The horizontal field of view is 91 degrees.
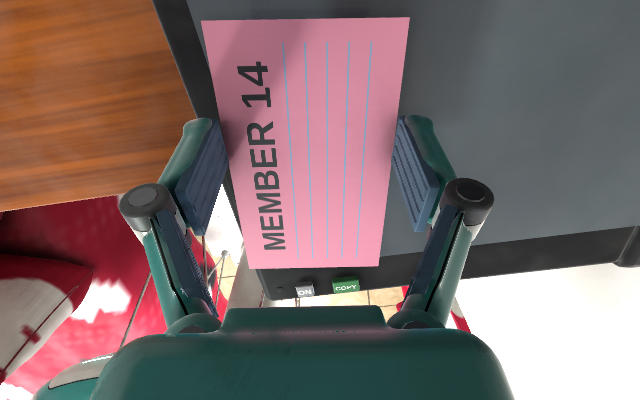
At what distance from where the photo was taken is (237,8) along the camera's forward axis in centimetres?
15.5

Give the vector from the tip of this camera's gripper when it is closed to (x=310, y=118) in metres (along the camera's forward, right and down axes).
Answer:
(0.000, 0.000, -0.014)

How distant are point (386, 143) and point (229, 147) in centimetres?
7.1

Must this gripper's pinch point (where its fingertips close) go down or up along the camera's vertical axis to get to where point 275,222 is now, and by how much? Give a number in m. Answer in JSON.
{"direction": "down", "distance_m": 0.033}

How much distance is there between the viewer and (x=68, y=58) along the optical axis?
0.292 m

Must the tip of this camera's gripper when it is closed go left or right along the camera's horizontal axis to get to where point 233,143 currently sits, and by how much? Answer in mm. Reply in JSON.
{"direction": "left", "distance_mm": 34}

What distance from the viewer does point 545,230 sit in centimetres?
23.8

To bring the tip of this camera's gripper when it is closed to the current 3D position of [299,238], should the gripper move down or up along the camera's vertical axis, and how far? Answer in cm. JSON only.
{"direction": "down", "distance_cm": 4.2}

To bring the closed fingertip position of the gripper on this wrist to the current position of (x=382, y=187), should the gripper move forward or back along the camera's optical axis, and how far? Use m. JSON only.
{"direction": "forward", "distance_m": 0.020}

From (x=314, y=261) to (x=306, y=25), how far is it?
120 mm

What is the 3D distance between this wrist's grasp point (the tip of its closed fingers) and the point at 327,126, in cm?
1.3

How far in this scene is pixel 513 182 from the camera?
0.214 metres

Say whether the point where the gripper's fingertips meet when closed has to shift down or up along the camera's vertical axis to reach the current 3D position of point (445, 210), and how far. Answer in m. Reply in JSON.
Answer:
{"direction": "down", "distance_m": 0.024}

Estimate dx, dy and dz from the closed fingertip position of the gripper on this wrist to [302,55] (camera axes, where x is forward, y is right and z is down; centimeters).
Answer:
(-1.4, -0.2, -3.4)

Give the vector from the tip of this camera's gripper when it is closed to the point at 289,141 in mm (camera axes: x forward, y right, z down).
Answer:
(6, -9, -5)

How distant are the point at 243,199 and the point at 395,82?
0.089 meters

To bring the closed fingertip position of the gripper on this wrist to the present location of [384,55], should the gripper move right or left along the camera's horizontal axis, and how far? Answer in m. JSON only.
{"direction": "right", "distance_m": 0.029}

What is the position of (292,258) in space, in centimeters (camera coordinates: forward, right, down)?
(18.0, -1.6, 3.4)

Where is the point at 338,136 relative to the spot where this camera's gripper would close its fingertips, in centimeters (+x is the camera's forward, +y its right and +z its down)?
(0.5, 1.3, -0.7)

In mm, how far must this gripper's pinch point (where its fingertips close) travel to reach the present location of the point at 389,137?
37
